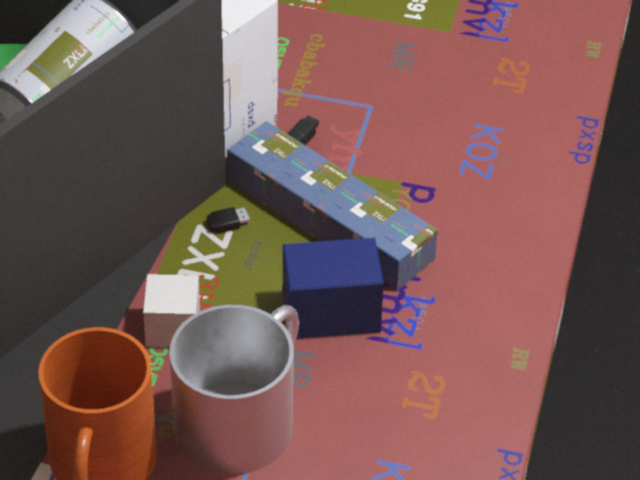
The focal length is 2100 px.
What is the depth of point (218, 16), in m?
1.655
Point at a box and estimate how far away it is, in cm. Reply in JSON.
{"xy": [330, 201], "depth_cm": 173.1}
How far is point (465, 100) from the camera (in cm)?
187.4
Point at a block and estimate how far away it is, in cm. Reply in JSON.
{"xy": [333, 286], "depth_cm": 163.5}
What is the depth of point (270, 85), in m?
1.787
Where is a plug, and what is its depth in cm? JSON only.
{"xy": [226, 219], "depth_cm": 175.2}
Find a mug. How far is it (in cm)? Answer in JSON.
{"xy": [233, 367], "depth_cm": 162.7}
